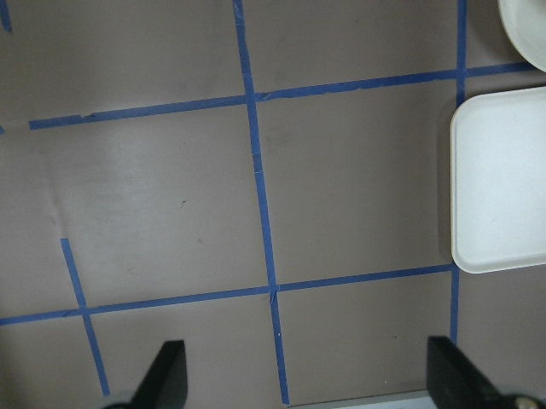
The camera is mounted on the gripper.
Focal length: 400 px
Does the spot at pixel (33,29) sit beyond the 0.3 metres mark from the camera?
yes
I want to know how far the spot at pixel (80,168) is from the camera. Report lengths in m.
0.459 metres
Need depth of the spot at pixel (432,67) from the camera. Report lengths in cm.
43.9 centimetres
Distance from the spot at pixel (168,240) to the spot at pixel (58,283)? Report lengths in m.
0.153 metres
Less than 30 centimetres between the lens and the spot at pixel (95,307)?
no
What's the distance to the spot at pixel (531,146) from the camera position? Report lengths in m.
0.467 metres
